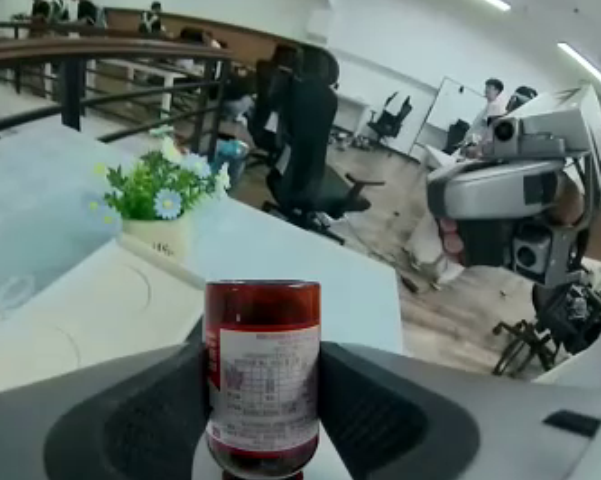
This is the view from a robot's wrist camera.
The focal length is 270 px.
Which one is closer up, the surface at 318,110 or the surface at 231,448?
surface at 231,448
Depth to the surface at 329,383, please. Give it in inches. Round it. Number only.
4
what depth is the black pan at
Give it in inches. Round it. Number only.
No black pan in this image
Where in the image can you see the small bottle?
260,383
